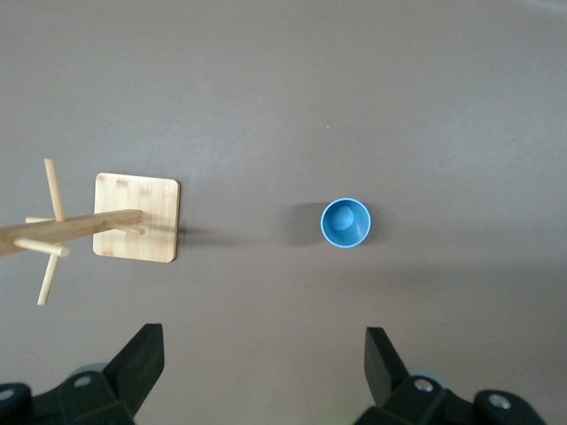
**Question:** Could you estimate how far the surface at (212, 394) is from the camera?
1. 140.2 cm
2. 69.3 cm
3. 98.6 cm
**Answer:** 2.

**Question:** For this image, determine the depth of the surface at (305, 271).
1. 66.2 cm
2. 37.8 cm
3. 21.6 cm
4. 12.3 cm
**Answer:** 1.

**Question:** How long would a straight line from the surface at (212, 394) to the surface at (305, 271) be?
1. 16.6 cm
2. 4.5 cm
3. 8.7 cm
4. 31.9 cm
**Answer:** 4.

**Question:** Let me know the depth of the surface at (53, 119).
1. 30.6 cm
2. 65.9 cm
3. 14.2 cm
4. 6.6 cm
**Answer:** 2.

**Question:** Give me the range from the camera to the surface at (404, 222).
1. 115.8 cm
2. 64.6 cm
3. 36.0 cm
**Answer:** 2.

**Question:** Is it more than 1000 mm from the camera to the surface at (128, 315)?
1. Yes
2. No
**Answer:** 2.

